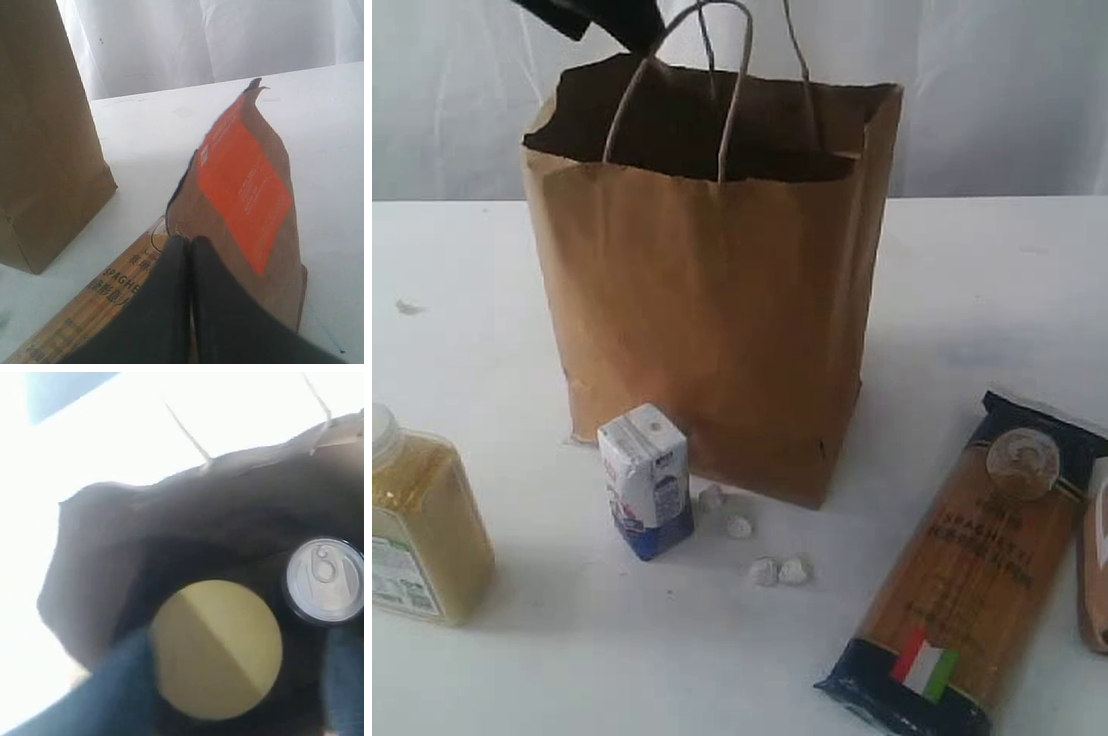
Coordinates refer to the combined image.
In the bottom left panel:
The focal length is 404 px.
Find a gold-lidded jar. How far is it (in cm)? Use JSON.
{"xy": [215, 649], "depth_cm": 27.4}
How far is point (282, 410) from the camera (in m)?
0.514
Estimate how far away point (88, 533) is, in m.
0.198
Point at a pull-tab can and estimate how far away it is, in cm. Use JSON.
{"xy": [329, 579], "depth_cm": 32.6}
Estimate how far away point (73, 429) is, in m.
0.506
